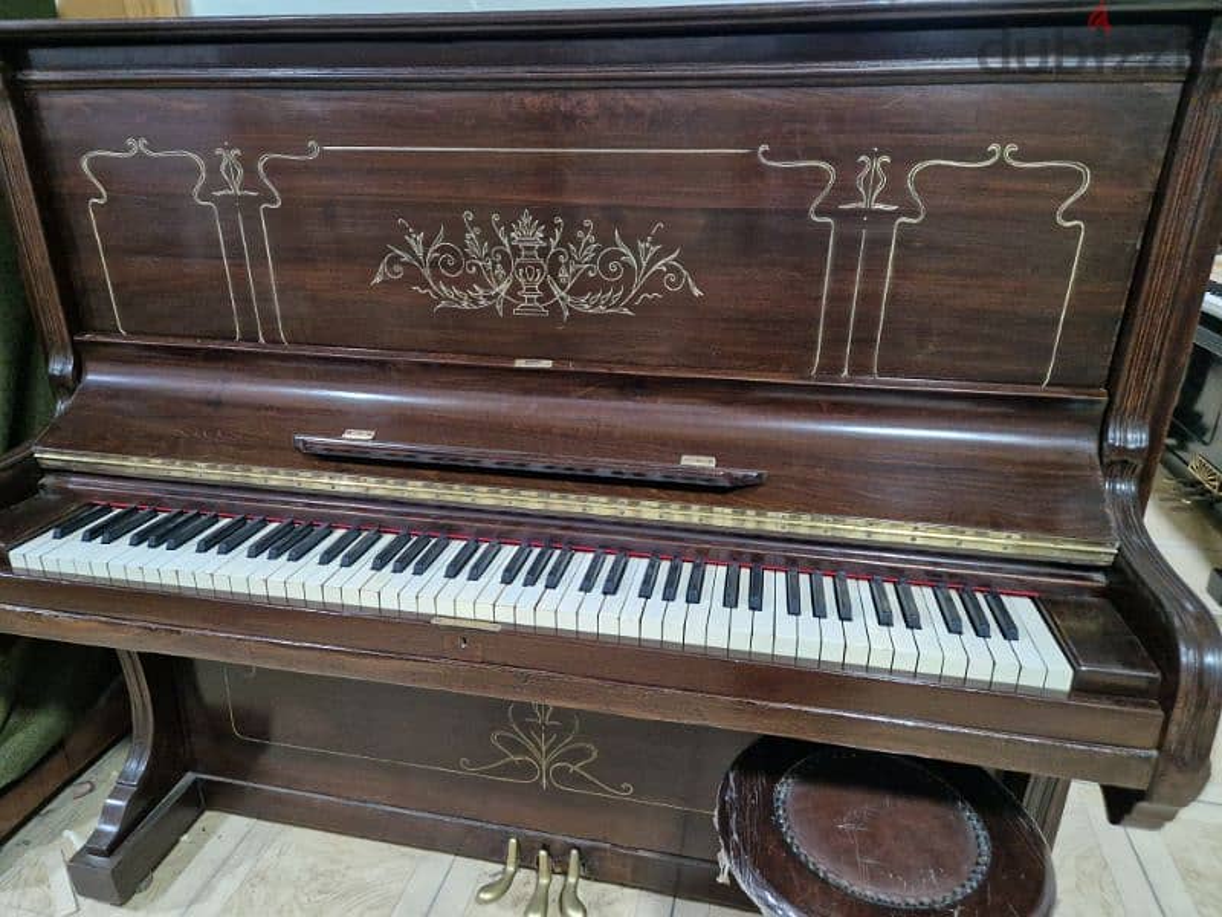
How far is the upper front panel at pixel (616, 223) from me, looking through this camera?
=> 1370 mm
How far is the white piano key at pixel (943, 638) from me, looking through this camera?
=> 1180 mm
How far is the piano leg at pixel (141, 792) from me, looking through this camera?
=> 1683 mm
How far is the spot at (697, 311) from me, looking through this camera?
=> 1390 mm
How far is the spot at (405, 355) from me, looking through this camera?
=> 1468 mm
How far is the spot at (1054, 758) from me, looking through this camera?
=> 1149 mm
